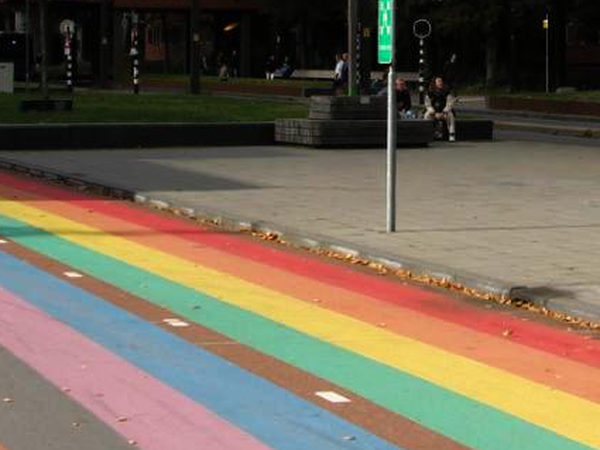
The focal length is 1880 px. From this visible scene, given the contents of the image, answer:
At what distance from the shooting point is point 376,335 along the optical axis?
35.9ft

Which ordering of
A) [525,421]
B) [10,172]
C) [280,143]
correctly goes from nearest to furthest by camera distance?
[525,421] → [10,172] → [280,143]

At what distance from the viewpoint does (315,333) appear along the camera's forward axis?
11000mm

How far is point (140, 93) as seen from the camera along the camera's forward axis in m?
57.8

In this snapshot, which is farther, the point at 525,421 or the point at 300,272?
the point at 300,272

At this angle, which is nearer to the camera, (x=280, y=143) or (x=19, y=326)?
(x=19, y=326)

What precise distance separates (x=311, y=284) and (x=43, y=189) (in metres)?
9.84

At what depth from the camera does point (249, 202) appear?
1977 cm

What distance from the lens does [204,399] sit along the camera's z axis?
8880 millimetres

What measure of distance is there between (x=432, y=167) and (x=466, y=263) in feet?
39.9

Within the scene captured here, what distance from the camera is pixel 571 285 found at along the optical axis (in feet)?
41.3

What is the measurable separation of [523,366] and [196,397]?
1.86 meters

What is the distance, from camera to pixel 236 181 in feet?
75.7

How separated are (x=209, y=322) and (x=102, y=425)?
3205mm

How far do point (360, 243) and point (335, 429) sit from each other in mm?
7477

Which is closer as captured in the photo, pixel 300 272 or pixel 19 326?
pixel 19 326

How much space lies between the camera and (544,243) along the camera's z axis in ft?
50.6

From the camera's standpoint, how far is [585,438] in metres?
7.87

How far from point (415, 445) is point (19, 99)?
3826cm

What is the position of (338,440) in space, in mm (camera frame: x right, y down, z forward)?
(160, 899, 7871)

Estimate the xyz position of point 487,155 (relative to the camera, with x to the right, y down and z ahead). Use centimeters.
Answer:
(290, -107, 2902)

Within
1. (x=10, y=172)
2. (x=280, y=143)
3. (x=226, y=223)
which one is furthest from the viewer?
(x=280, y=143)

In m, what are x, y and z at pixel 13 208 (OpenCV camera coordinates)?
(-2.96, -0.18, 20.11)
